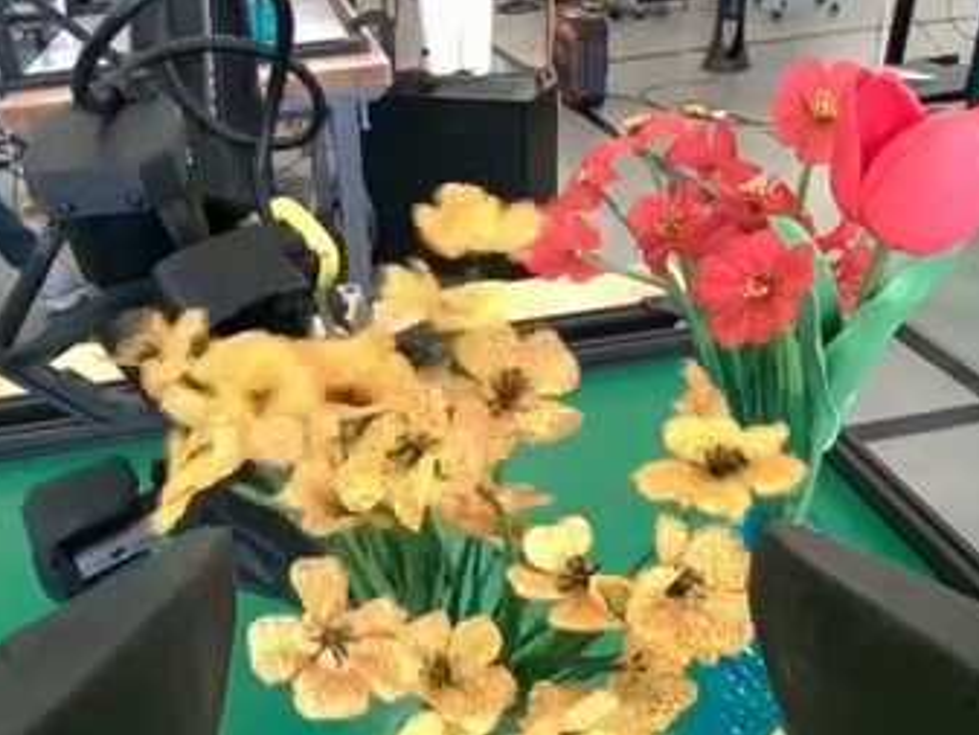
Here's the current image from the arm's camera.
how far to strafe and how far to raise or lower to aim at the blue vase at 733,719
1) left 15.2 cm and down 23.6 cm
2) right 15.2 cm and up 23.6 cm
3) right 15.2 cm and down 23.6 cm
4) left 15.2 cm and up 23.6 cm
3) right 15.2 cm and down 23.6 cm
The blue vase at 733,719: how far in front of the fingers, along the direction the hand points?
1) 27.0 cm
2) 14.0 cm
1) 27.0 cm
Do we move right or left to line up with the bloom at 922,172?
1) left
2) right
2) right
